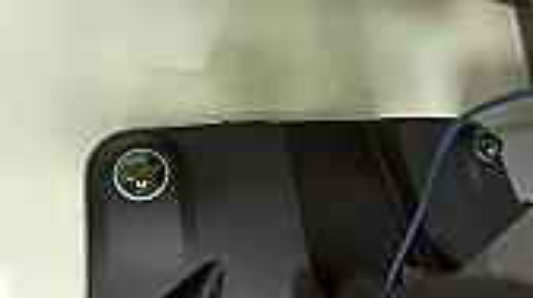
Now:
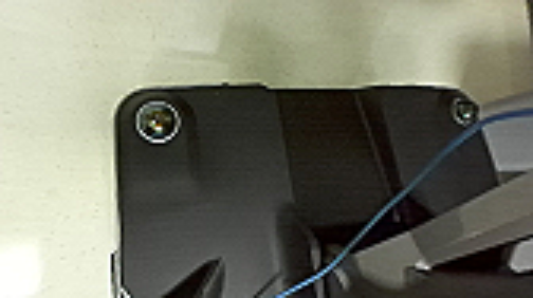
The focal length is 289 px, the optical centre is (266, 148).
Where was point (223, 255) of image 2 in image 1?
out of view
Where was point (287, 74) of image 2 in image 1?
[285, 98]
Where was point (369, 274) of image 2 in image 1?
out of view
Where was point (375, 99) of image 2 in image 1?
[393, 134]
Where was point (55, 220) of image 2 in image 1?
[14, 276]
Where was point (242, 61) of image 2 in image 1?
[237, 85]
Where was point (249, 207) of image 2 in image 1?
[255, 277]
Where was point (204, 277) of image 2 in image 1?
on the gripper
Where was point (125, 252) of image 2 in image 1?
out of view
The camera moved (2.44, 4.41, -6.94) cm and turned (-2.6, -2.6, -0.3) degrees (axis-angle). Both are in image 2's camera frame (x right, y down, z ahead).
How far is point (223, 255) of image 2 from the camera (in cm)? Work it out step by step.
Same point in image 1: out of view, so can't triangulate
Depth by eye ~ 35.9 cm
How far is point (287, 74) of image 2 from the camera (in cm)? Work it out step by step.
Same point in image 1: (285, 98)
Lens distortion: small
Corrected for the turn = (285, 98) rotated by (2.6, 2.6, 0.3) degrees = (299, 84)
Disparity in x = 299 - 287 = 12 px
Pixels from centre = 299 - 266 = 33 px
Depth = (focal length * move right - pixels from centre * move ahead) / disparity = (289 * 2.44 - 33 * (-6.94)) / 12 = (705.16 - (-229.02)) / 12 = 934.18 / 12 = 77.8 cm
